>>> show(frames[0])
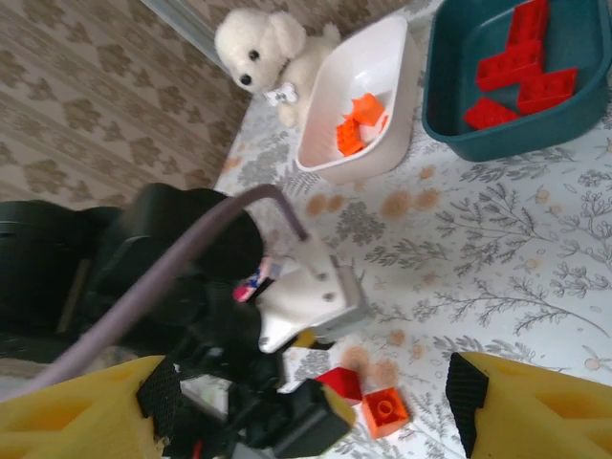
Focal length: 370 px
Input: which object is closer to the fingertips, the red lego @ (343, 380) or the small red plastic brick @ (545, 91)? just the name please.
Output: red lego
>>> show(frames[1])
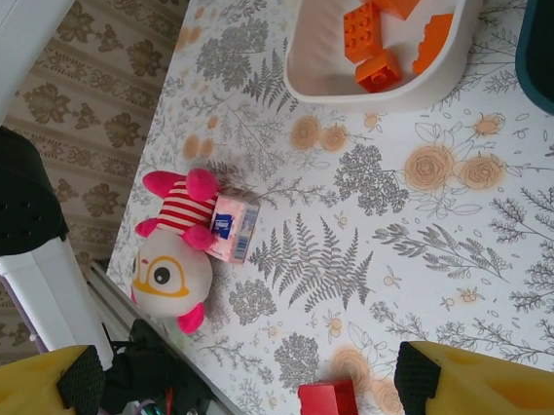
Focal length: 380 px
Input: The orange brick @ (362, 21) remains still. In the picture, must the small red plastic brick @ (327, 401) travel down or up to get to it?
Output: up
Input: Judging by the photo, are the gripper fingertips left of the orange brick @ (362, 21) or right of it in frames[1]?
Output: left
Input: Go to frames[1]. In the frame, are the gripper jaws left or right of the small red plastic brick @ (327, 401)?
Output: left
